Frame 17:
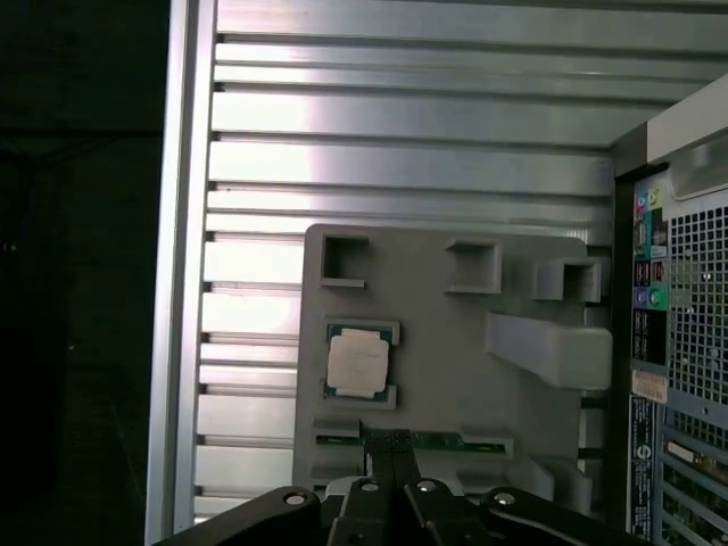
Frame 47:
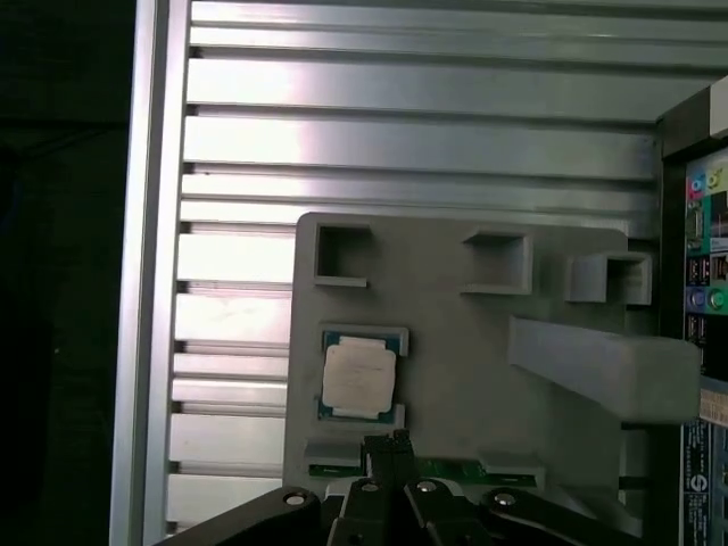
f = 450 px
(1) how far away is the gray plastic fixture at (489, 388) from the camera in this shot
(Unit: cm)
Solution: 29 centimetres
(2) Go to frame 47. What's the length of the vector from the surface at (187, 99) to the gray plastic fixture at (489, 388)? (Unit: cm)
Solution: 28 centimetres
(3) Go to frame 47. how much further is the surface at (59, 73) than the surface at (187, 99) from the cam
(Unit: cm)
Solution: 83 centimetres
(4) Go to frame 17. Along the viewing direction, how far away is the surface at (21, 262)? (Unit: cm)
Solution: 120 centimetres
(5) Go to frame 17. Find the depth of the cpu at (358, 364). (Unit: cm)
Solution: 33 centimetres
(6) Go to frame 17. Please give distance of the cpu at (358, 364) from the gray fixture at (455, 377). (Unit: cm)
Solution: 8 centimetres
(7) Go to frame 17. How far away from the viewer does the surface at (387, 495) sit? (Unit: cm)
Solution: 11 centimetres
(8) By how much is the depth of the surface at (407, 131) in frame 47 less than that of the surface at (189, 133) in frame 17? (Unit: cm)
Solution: 6 centimetres
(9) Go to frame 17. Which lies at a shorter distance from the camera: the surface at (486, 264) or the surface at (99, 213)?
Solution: The surface at (486, 264)
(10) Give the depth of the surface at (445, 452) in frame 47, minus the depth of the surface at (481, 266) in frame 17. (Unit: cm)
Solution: -5 centimetres
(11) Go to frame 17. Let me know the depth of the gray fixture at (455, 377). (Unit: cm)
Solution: 34 centimetres
